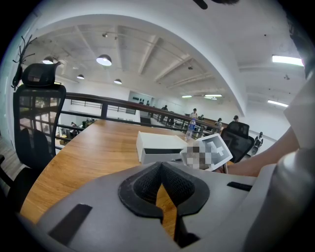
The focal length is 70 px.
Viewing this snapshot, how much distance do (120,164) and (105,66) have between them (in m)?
6.370

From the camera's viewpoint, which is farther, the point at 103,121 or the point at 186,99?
the point at 186,99

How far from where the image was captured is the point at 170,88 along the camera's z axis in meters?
5.823

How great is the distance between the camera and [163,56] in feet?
9.308

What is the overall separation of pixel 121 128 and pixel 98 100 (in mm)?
470

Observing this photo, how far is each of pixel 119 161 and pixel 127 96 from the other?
19.577 ft

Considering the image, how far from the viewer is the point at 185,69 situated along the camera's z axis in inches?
128.31

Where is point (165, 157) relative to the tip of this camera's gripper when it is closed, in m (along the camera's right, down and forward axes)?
(0.016, 0.071, 0.162)

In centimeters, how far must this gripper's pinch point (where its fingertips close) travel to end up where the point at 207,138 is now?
9.7

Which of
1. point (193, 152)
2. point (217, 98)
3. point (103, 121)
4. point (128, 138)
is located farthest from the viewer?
point (217, 98)

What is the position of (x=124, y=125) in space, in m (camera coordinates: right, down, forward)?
(-0.324, -0.002, 0.661)

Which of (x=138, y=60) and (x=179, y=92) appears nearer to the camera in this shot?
(x=138, y=60)

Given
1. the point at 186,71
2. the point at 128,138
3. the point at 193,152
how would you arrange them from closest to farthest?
1. the point at 193,152
2. the point at 128,138
3. the point at 186,71

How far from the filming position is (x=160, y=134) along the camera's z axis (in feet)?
1.416

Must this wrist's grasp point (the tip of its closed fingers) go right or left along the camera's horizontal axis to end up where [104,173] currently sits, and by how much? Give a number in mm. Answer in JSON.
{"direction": "left", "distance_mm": 175}

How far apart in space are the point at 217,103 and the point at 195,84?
6.675 ft

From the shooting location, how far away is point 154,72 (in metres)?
4.559

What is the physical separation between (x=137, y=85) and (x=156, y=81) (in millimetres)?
1557

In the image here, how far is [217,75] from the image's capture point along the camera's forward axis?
1268 millimetres

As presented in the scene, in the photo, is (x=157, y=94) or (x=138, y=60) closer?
(x=138, y=60)

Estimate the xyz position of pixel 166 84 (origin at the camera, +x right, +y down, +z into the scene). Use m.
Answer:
(0.599, -3.357, 5.695)

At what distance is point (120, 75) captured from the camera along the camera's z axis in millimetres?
4463

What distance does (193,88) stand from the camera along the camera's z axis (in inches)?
190.97

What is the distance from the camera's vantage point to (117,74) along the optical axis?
14.067 ft

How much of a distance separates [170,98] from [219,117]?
398.5cm

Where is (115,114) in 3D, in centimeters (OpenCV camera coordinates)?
(-300.9, -76.5, 471.0)

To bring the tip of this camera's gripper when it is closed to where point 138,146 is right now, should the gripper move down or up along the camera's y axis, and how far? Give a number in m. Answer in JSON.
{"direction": "down", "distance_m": 0.046}
